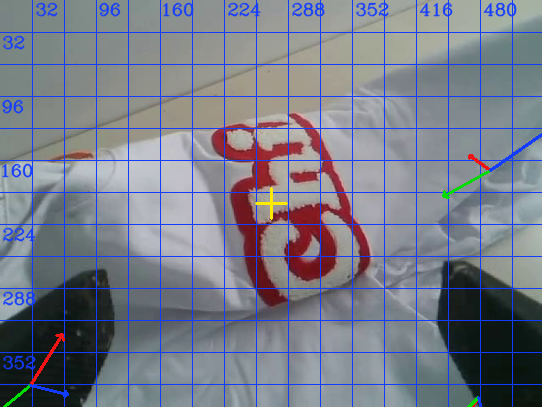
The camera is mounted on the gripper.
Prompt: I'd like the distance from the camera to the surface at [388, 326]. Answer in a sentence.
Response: By my estimate, the surface at [388, 326] is 31.0 centimetres from the camera.

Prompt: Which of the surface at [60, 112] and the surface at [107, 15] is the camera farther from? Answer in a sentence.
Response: Between the surface at [60, 112] and the surface at [107, 15], the one lying at greater depth is the surface at [60, 112].

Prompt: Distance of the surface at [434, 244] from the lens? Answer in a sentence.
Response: Looking through the camera, the surface at [434, 244] is about 35.1 centimetres away.

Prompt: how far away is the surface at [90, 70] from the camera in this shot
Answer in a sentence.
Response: Looking through the camera, the surface at [90, 70] is about 28.4 centimetres away.

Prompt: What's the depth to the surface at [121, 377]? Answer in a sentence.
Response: Measured from the camera, the surface at [121, 377] is 26.0 centimetres away.

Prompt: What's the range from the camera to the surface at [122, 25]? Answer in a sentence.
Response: Looking through the camera, the surface at [122, 25] is about 27.0 centimetres away.

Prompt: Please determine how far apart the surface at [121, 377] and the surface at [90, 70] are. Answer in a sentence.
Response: The straight-line distance between the surface at [121, 377] and the surface at [90, 70] is 20.0 centimetres.

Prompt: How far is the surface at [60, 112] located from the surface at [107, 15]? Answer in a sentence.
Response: The direct distance between the surface at [60, 112] and the surface at [107, 15] works out to 8.3 centimetres.

